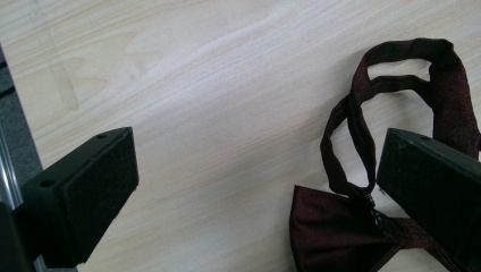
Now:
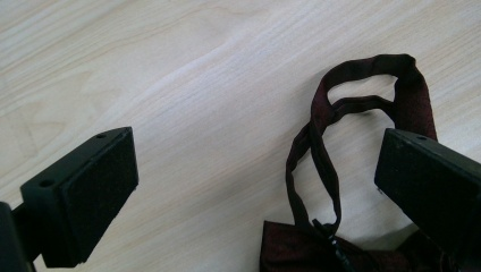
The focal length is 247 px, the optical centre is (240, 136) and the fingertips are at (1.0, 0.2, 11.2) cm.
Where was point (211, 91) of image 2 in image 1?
[253, 60]
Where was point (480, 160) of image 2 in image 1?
out of view
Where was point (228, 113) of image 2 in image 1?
[268, 83]
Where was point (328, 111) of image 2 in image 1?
[367, 86]
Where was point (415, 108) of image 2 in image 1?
[450, 90]
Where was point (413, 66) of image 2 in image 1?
[451, 50]
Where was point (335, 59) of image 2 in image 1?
[374, 40]
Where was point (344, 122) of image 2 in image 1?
[377, 100]
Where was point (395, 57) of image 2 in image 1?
[432, 41]
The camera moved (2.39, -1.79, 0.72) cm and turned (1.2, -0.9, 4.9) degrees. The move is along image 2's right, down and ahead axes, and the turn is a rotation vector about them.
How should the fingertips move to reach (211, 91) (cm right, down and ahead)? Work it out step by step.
In image 1: (253, 60)
Lens distortion: small
With the camera's turn undone = (253, 60) rotated by (-1.2, 0.9, -4.9) degrees = (251, 65)
Parallax in x = 251 - 211 = 40 px
Pixels from centre = 251 - 240 = 11 px
Depth = (focal length * move right - pixels from centre * move ahead) / parallax = (247 * 2.39 - 11 * 0.72) / 40 = (590.33 - 7.92) / 40 = 582.41 / 40 = 14.6 cm
Right of the camera = (x - centre x) * depth / focal length = (211 - 240) * 14.6 / 247 = -1.7 cm
Down from the camera = (y - centre y) * depth / focal length = (91 - 136) * 14.6 / 247 = -2.7 cm
From the fingertips = (right, down, depth) - fingertips = (-1.7, -2.7, 14.6) - (1.0, 0.2, 11.2) = (-2.7, -2.9, 3.4) cm
Between the fingers? no
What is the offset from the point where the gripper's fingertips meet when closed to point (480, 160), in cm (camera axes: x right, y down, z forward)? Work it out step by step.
In image 1: out of view, so can't triangulate
Depth ~ 13.1 cm
Right of the camera = (x - centre x) * depth / focal length = (480 - 240) * 13.1 / 247 = 12.7 cm
Down from the camera = (y - centre y) * depth / focal length = (160 - 136) * 13.1 / 247 = 1.3 cm
From the fingertips = (right, down, depth) - fingertips = (12.7, 1.3, 13.1) - (1.0, 0.2, 11.2) = (11.7, 1.1, 1.9) cm
Between the fingers? no
